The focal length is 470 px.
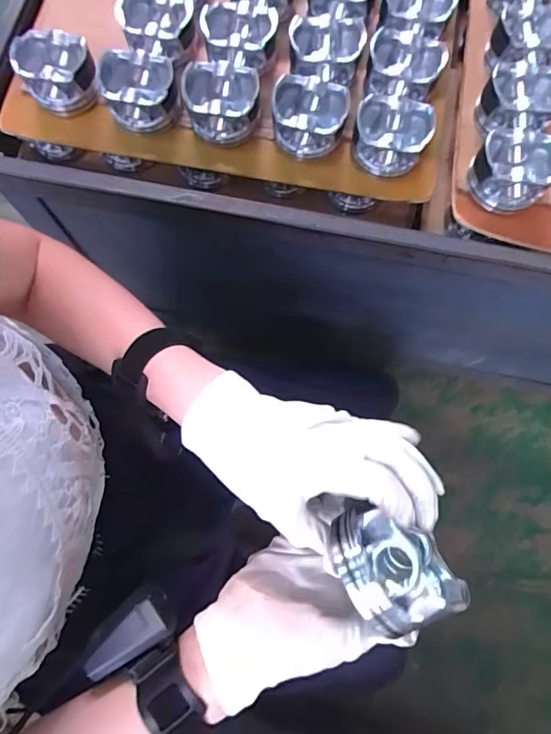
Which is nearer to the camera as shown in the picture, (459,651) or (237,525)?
(237,525)

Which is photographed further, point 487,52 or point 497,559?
point 497,559

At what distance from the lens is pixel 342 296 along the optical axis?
703 millimetres

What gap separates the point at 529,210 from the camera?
0.522 meters

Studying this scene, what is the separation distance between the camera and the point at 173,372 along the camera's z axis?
1.088 ft

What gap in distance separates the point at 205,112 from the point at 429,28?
28.0 cm

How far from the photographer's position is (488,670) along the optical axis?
3.442 feet

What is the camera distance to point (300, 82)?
0.506m

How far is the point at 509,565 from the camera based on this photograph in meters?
1.086

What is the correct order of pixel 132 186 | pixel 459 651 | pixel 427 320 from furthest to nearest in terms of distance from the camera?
pixel 459 651
pixel 427 320
pixel 132 186

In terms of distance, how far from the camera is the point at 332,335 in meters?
0.885

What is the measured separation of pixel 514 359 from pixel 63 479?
767 mm

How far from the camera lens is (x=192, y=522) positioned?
0.572 metres

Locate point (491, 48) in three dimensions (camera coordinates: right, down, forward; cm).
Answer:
(25.7, -38.0, 56.1)

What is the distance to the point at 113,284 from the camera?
37.7cm

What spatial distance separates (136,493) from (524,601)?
3.128 ft

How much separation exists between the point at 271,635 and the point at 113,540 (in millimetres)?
301

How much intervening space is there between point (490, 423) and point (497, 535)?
256 millimetres

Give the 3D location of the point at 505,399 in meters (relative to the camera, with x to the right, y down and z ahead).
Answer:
(0.561, 0.080, 1.161)

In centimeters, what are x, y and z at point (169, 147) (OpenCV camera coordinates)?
(-11.9, -24.8, 53.2)

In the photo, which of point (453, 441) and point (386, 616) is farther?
point (453, 441)

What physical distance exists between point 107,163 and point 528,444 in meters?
1.063

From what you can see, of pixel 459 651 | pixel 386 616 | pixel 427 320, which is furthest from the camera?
pixel 459 651
